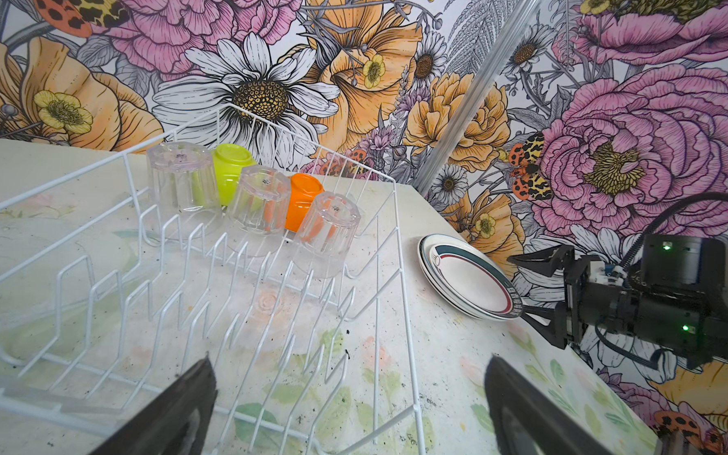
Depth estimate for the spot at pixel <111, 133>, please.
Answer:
Maybe 42.8 cm.
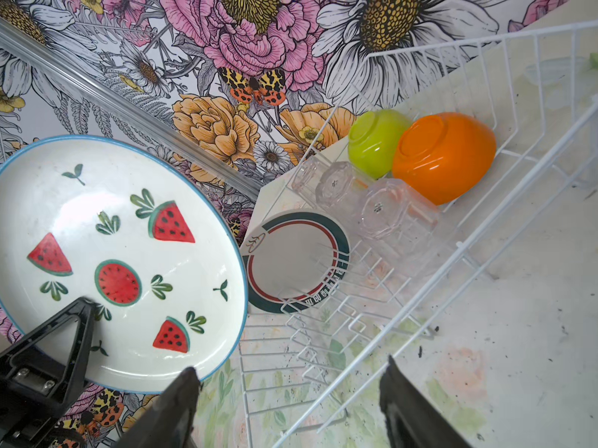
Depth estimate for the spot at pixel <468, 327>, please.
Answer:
Maybe 26.0 cm.
